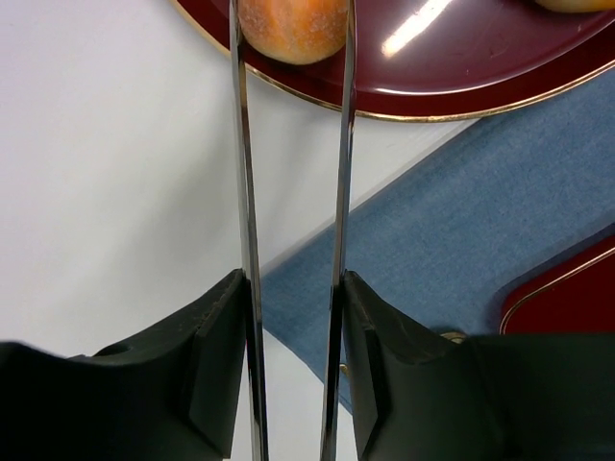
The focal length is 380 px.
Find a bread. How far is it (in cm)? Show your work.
Pixel: (298, 33)
Edge pixels: (243, 32), (345, 32)
Apparent size = 345 − 243 = 102 px
True size ≈ 4.4 cm
Depth = focal length × true size ÷ apparent size = 380 × 4.4 ÷ 102 = 16.4 cm
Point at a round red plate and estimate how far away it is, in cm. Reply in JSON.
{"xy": [438, 60], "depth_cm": 18.5}
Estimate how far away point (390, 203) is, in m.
0.22
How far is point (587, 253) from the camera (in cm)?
21.3
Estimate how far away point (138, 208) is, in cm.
23.8
